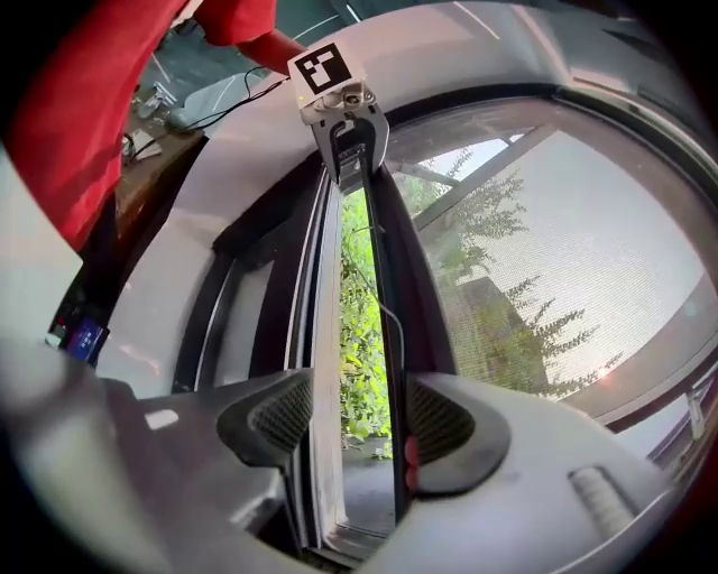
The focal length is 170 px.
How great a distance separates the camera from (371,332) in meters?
0.586

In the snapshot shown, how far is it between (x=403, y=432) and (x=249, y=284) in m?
0.901

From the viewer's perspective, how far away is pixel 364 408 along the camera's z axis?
0.407 meters

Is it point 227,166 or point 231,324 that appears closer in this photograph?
point 227,166

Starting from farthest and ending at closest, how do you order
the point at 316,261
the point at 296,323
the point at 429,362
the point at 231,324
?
the point at 231,324 → the point at 316,261 → the point at 296,323 → the point at 429,362

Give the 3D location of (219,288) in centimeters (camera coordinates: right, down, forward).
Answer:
(-61.7, 0.4, 65.4)

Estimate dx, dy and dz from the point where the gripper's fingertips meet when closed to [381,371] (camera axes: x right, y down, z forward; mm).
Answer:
(94, 226, 424)

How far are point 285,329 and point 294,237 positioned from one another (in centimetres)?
13.9

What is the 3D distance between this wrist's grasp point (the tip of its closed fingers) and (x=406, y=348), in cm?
4.2

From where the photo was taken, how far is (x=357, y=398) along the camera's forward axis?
0.409 meters

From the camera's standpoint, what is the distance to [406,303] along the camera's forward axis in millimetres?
110

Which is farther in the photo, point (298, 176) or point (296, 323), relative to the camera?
point (298, 176)

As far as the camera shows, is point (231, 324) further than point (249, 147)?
Yes

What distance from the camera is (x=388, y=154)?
0.379 m

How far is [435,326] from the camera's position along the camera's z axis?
0.319 feet

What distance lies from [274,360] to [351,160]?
0.469 m

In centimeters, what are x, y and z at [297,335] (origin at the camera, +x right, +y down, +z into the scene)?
(-5.8, 4.8, 16.3)

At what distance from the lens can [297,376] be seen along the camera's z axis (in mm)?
87

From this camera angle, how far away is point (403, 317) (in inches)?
4.25

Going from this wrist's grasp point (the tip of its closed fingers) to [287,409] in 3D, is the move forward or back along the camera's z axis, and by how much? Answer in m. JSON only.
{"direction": "back", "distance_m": 0.035}

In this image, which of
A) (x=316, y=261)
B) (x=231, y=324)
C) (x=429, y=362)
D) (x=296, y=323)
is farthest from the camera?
(x=231, y=324)

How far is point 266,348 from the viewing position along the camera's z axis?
0.571ft

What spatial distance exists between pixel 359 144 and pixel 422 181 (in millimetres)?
219

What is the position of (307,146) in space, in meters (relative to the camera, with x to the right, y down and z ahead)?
(-0.127, -0.378, 0.371)

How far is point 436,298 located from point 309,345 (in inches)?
5.05

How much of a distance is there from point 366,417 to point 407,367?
0.424m

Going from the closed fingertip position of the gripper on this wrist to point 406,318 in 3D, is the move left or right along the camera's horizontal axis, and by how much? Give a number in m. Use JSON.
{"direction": "right", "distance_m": 0.040}
